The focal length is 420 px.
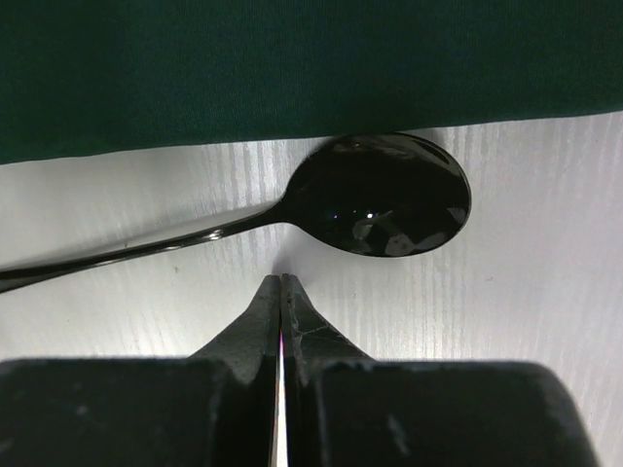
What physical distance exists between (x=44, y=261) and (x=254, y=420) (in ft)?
0.491

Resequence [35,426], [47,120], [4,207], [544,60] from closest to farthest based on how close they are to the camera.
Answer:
[35,426], [544,60], [47,120], [4,207]

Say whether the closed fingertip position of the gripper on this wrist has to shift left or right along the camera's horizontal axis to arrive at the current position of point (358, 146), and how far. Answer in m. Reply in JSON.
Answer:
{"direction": "right", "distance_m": 0.024}

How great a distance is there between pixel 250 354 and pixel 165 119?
0.238 ft

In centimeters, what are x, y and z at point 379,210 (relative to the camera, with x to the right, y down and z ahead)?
(2.0, -0.7, 12.6)

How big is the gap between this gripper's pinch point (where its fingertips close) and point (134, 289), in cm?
6.1

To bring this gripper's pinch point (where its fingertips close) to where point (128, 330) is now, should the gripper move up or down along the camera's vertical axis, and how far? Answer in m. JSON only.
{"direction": "down", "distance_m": 0.024}

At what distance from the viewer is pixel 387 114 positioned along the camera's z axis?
108 mm

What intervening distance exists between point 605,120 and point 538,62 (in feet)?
0.108

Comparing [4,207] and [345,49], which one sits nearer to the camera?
[345,49]

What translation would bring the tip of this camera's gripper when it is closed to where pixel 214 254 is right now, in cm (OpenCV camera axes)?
(-2.4, -1.0, 0.1)

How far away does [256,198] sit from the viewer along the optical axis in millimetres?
138

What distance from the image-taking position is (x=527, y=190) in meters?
0.127

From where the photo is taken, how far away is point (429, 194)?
0.403 feet

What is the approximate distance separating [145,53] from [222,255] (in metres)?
0.070

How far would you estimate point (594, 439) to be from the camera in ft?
0.555

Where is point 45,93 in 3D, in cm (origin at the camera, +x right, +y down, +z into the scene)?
(-7.8, -4.1, 11.8)

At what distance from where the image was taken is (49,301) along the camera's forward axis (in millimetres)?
171

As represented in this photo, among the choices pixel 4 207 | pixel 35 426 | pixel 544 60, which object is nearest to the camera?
pixel 35 426

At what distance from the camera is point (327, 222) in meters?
0.131

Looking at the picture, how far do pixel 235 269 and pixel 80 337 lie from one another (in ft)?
0.281

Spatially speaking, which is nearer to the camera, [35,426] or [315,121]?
[35,426]

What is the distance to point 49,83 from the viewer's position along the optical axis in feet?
0.382

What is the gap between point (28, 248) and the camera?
15.9 cm

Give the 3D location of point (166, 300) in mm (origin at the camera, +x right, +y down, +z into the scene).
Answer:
(-57, 26, 163)

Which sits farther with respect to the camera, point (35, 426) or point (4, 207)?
point (4, 207)

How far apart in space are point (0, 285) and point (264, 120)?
14.3 cm
